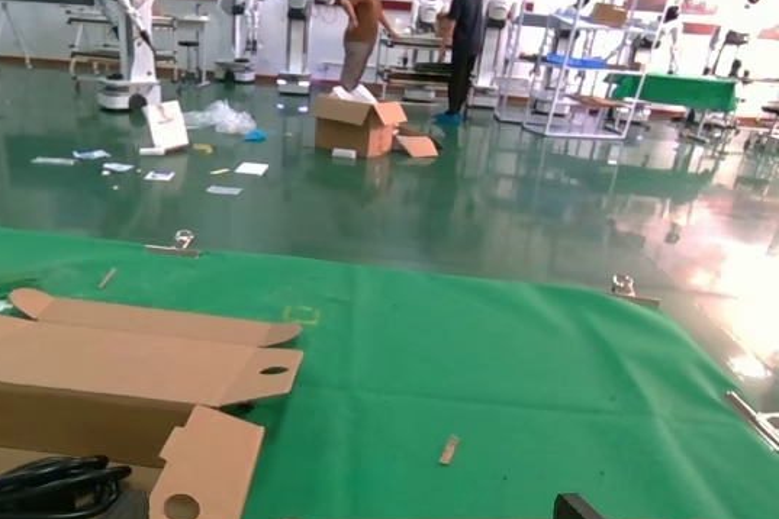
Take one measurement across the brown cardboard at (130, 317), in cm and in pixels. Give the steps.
Real size ≈ 29.5 cm
Opposite edges: (12, 302), (291, 339)
Apparent size = √((291 − 12)² + (339 − 302)²) = 281 px
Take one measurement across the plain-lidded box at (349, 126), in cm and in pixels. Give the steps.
Real size ≈ 57.8 cm
Opposite edges: (317, 124), (392, 130)
Apparent size = √((392 − 317)² + (130 − 124)²) = 75 px
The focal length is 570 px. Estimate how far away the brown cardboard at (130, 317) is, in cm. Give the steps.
Depth = focal length × real size / apparent size = 570 × 29.5 / 281 = 59.8 cm
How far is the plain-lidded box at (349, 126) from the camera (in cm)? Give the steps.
Depth = focal length × real size / apparent size = 570 × 57.8 / 75 = 439.3 cm
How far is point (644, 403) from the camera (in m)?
0.52
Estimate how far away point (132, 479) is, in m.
0.40
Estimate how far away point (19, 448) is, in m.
0.41
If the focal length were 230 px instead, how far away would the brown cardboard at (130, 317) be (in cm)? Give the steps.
Depth = focal length × real size / apparent size = 230 × 29.5 / 281 = 24.1 cm
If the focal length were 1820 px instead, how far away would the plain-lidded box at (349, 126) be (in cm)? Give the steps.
Depth = focal length × real size / apparent size = 1820 × 57.8 / 75 = 1402.6 cm
